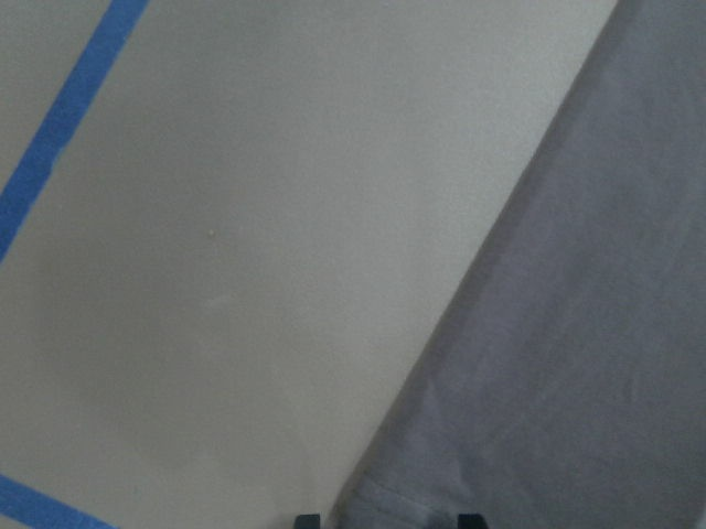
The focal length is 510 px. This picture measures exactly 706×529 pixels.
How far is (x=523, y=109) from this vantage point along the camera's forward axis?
178 millimetres

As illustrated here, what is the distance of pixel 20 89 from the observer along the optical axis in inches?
6.43

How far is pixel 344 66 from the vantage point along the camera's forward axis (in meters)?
0.173

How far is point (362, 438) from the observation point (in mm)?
166

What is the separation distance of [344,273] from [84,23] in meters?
0.118

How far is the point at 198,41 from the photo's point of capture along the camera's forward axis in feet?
0.558

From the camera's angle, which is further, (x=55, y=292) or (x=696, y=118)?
(x=696, y=118)

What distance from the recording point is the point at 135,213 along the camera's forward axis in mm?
164

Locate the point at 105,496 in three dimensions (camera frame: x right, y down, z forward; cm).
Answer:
(-7.6, 7.1, 15.7)

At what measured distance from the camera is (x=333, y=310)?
16.7 cm

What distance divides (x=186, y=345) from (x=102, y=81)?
9.0cm

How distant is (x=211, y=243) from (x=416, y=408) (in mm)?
86

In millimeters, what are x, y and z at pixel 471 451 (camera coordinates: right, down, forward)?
(39, 60, 168)

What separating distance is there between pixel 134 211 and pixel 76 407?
0.209 feet

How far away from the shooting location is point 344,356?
6.57 inches

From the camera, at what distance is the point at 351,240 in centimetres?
16.9

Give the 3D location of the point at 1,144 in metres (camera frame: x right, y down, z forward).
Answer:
(-0.111, -0.039, 0.161)

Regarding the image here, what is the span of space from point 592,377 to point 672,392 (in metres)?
0.031

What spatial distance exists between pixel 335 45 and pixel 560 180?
0.090 m
